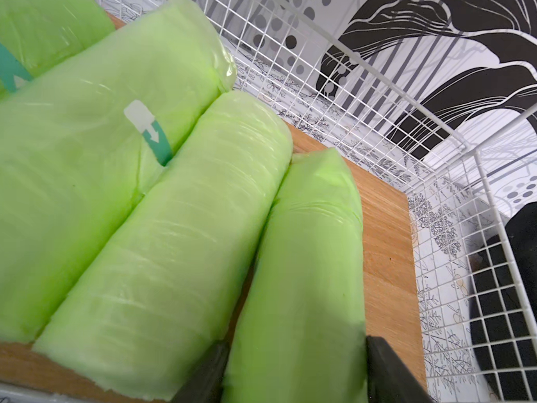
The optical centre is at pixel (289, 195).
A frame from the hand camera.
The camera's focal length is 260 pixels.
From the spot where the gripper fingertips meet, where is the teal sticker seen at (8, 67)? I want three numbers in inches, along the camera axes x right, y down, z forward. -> -4.0, -3.7, -0.1
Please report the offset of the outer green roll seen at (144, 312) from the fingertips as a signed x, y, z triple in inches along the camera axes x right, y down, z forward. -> -1.8, -0.8, -0.7
